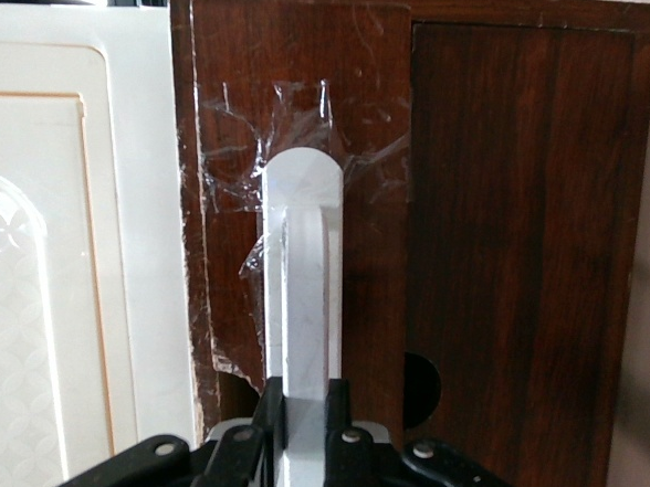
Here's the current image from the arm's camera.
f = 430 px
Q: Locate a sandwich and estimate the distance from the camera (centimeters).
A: no sandwich visible
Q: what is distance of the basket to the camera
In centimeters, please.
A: not in frame
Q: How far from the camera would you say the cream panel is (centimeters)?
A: 19
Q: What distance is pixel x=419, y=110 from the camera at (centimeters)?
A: 18
